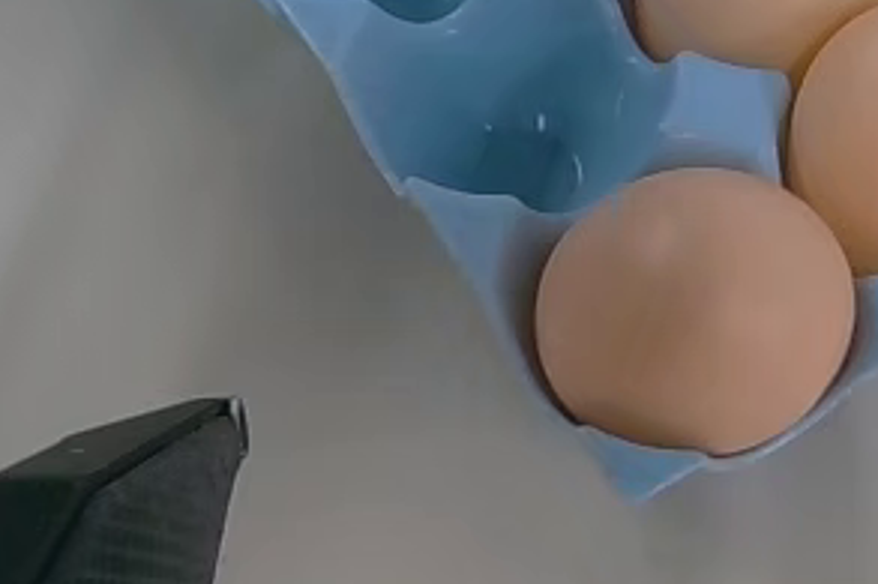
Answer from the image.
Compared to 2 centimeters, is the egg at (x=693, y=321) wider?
yes
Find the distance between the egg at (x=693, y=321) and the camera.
roughly 14.4 centimeters
